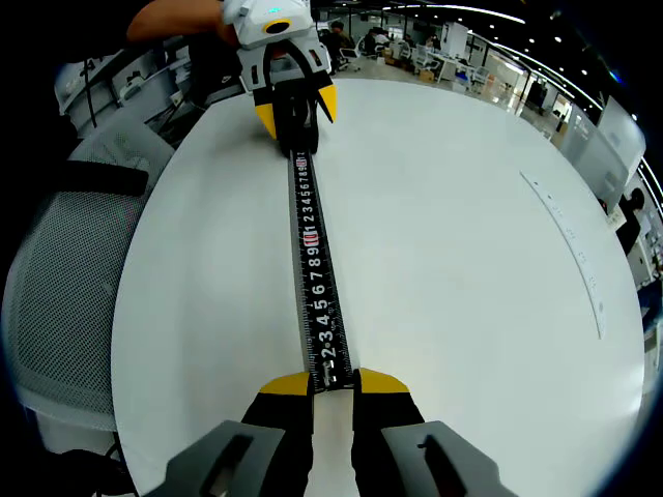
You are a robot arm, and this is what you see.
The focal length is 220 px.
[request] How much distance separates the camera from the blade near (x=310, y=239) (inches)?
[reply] 6.2 in, roughly.
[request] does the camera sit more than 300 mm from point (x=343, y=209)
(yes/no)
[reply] no
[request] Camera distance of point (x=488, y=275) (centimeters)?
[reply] The depth is 16.0 cm.
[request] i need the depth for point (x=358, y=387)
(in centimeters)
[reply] Approximately 9.0 cm.
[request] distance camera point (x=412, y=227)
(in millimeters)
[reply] 182 mm.
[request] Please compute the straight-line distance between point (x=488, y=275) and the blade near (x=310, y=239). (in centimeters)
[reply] My estimate is 15.6 cm.
